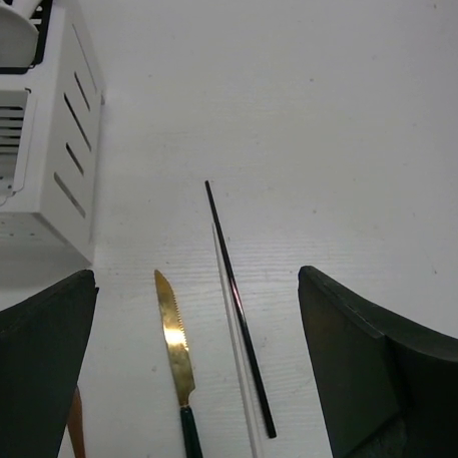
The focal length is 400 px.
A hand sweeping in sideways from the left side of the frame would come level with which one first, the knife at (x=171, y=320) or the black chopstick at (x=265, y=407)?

the knife

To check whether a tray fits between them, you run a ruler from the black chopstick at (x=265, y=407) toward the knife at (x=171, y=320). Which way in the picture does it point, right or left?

left

